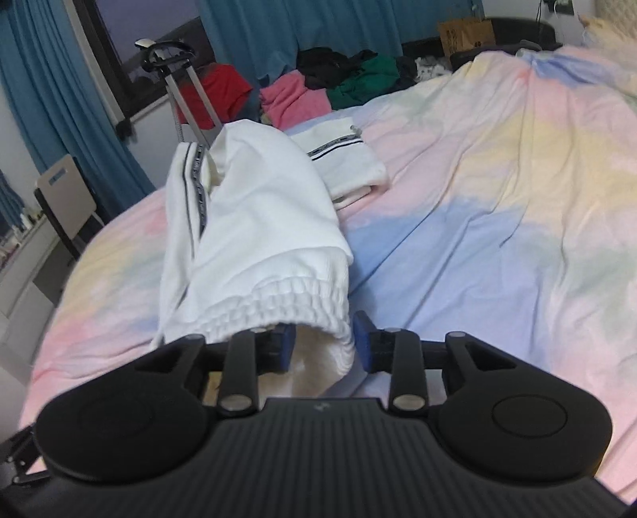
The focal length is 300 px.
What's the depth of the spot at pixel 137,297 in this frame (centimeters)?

That's 41.5 centimeters.

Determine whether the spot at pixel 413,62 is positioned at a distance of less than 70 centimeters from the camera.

no

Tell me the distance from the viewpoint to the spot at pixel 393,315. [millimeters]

It's about 260 millimeters away.

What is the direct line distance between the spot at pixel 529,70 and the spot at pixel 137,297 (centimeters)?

Best guess: 101.0 centimeters.

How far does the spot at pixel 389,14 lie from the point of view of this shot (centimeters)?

131.3 centimeters.

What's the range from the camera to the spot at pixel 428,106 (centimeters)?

The camera is 54.5 centimeters from the spot at pixel 428,106.

